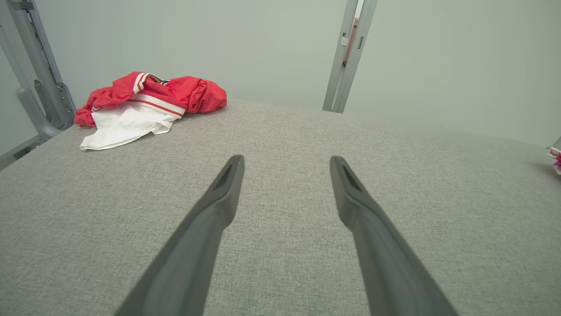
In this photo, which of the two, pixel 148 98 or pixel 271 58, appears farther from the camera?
pixel 271 58

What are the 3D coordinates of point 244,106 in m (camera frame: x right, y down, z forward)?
(-0.071, -0.089, 0.437)

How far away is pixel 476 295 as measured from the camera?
0.577 feet

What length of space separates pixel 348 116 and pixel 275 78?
0.37 meters

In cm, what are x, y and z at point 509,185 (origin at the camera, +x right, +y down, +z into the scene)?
(34.5, 5.3, 30.4)

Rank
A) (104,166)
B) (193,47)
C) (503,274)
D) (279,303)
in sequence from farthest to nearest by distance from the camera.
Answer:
(193,47), (104,166), (503,274), (279,303)

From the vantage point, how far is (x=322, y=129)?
1.230ft

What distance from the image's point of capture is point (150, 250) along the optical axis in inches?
7.01

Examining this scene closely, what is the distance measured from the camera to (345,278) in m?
0.18

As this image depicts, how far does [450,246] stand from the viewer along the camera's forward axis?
0.21 m

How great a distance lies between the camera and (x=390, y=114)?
30.69 inches

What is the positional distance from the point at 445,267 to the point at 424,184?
0.12m

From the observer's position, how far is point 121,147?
0.928 feet

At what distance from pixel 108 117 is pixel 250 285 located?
314 millimetres

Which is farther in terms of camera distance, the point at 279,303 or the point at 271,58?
the point at 271,58

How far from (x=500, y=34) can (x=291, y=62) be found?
651 mm

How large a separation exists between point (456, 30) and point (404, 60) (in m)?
0.16

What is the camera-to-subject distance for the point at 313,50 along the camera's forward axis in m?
0.69

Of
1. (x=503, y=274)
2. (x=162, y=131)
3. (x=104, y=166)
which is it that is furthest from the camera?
(x=162, y=131)

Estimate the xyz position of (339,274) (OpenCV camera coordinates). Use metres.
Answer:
(0.051, 0.106, 0.180)

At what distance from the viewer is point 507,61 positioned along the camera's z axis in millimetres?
658

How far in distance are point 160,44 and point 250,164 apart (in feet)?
2.18
